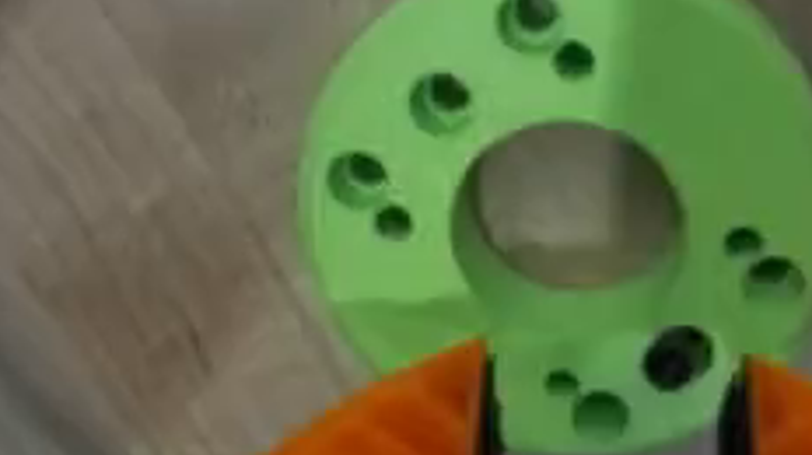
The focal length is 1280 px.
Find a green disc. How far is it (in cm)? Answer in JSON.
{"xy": [596, 33], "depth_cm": 19.2}
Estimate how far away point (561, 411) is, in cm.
22.4
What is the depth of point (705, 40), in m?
0.192
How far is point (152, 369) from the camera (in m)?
0.245
